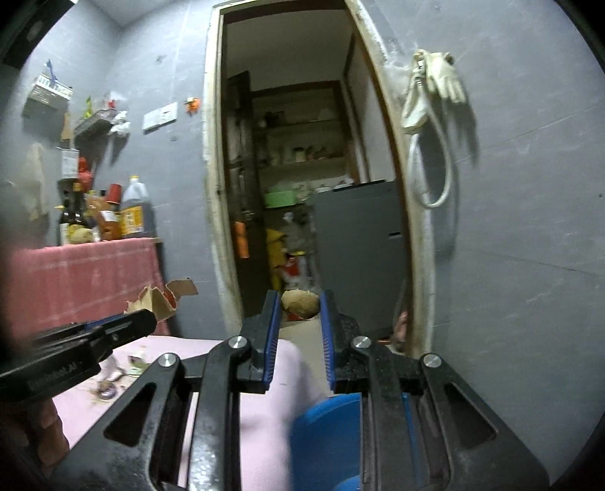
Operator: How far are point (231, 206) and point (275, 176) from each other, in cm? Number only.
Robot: 120.8
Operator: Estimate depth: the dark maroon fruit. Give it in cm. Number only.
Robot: dark maroon fruit not visible
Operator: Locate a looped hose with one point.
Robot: (449, 165)
